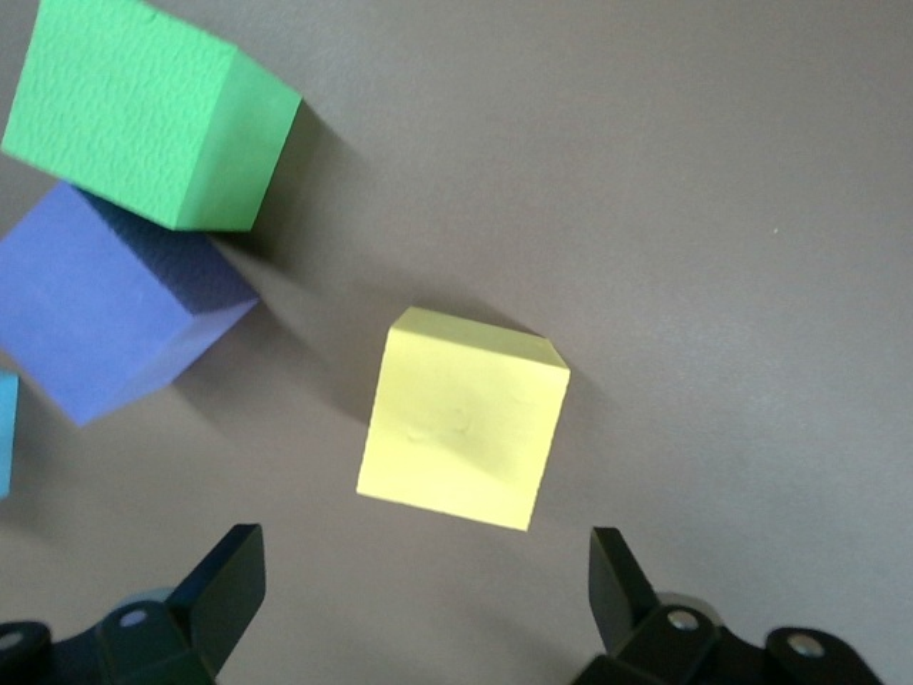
[request] How deep is the loose yellow block @ (x=460, y=418) relative to the fingertips, in the gripper's pointing direction, in centimeters?
[reply] approx. 2.7 cm
[request] alignment move for the blue block @ (x=4, y=428), in centimeters?
[reply] 19.9 cm to the left, 1.8 cm up
[request] What is the up/down distance the TCP must travel in the tool frame to align with the loose yellow block @ (x=460, y=418), in centimeters?
[reply] 3.6 cm up
